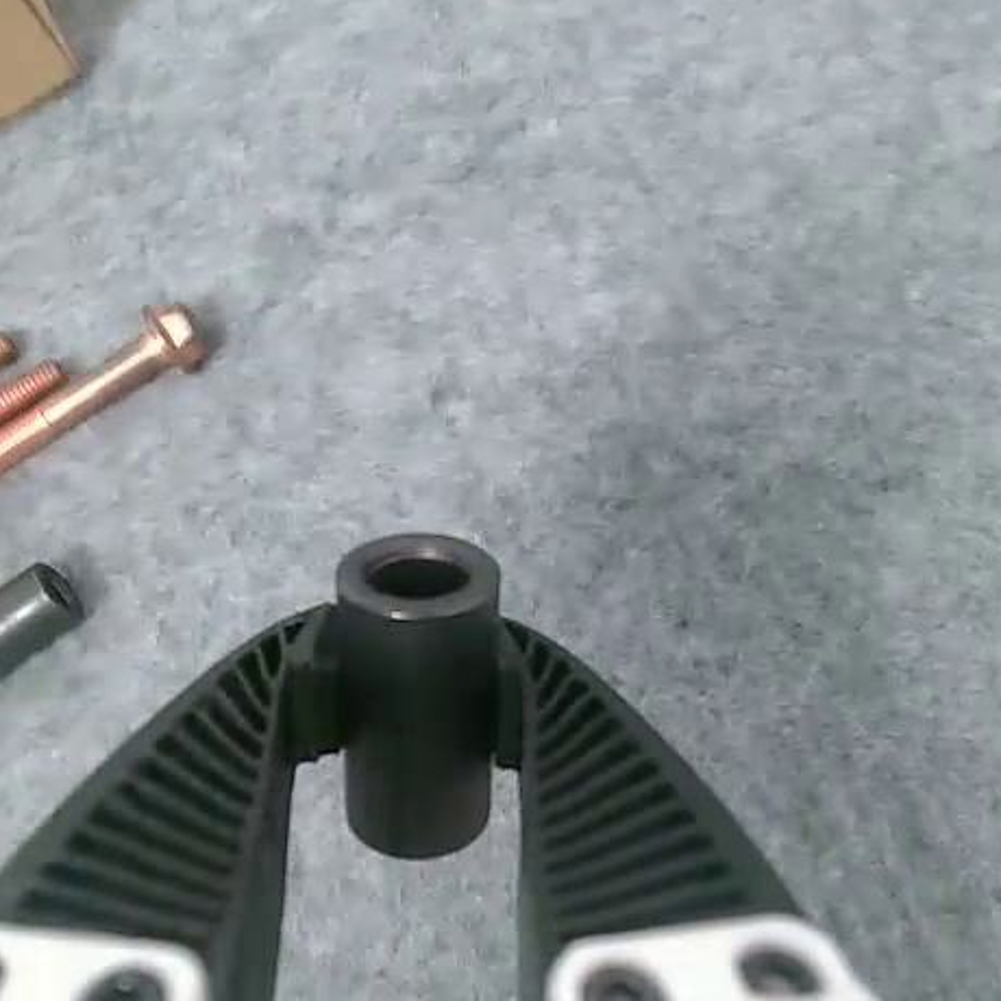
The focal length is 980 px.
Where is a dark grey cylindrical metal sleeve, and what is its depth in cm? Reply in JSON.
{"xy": [416, 717], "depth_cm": 11.5}
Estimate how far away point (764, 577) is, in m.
0.226
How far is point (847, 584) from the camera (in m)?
0.223
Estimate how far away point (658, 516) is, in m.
0.234
